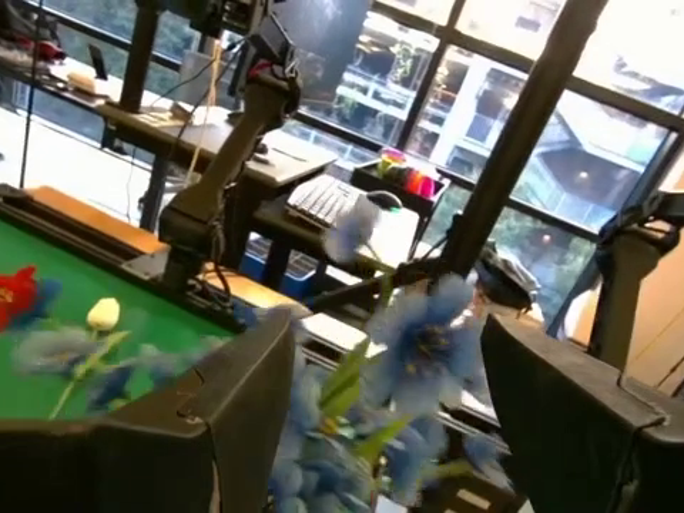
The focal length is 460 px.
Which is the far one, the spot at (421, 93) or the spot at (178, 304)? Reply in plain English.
As for the spot at (421, 93) and the spot at (178, 304), the farther away is the spot at (421, 93).
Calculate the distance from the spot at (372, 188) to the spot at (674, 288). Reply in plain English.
The estimated distance from the spot at (674, 288) to the spot at (372, 188) is 6.6 ft.
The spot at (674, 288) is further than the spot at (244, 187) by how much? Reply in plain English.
Behind the spot at (244, 187), at a greater camera distance, sits the spot at (674, 288), by 5.8 ft.
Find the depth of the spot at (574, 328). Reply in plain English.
The distance from the camera to the spot at (574, 328) comes out to 9.4 ft.
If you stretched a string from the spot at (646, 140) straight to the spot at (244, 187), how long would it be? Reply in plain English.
The spot at (646, 140) and the spot at (244, 187) are 9.7 ft apart.
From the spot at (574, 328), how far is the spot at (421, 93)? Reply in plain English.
The distance from the spot at (574, 328) to the spot at (421, 93) is 5.9 ft.
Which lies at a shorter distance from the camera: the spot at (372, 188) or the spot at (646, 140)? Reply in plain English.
In the depth comparison of the spot at (372, 188) and the spot at (646, 140), the closer one is the spot at (372, 188).
